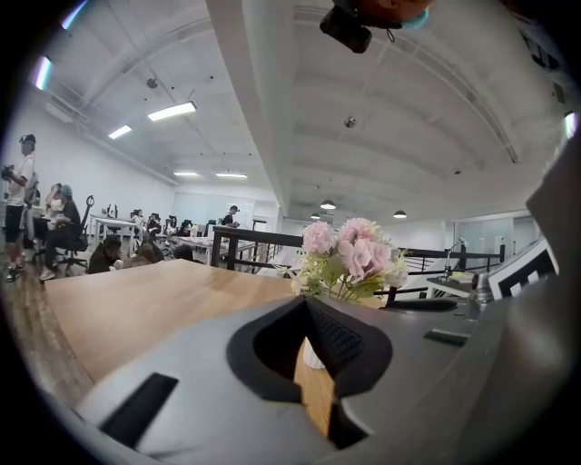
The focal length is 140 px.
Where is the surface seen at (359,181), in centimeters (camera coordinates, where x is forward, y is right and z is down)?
(480.8, 234.6, -187.7)

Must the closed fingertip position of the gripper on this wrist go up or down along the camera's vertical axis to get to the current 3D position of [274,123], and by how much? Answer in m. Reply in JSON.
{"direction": "up", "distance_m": 1.421}

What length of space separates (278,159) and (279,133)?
0.50 meters

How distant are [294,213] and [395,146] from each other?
14.750ft

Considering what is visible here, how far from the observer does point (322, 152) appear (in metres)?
3.55

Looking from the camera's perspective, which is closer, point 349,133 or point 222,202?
point 349,133

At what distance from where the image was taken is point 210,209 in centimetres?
477.4

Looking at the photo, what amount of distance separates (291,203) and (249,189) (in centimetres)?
203.7

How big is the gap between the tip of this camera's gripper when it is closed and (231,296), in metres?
0.47

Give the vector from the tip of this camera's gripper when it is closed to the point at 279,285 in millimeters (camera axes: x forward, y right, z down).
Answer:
(558, -101, 230)

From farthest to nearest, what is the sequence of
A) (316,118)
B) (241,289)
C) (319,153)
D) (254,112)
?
(319,153), (316,118), (254,112), (241,289)

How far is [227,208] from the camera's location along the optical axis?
4.87 metres

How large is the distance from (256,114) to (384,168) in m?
4.18

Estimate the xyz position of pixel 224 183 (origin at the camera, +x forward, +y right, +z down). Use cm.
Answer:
(493.5, -289.9, -189.3)

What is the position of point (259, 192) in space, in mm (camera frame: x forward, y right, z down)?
(5075, -1471, -1444)

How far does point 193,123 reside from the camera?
2.51 meters

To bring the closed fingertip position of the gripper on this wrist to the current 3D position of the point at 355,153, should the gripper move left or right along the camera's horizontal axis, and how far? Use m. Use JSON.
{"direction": "right", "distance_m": 1.601}

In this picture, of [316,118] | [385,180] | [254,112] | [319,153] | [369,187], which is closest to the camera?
[254,112]

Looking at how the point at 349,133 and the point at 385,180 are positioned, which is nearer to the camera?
the point at 349,133

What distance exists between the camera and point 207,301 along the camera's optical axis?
1.221ft

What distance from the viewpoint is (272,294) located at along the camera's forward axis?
0.55 m

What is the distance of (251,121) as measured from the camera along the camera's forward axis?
117.7 centimetres

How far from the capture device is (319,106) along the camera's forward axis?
2.11 meters

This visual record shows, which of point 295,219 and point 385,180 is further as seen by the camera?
point 295,219

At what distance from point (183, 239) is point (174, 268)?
1.47 m

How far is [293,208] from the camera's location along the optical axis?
6121mm

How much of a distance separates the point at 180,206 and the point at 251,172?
3355mm
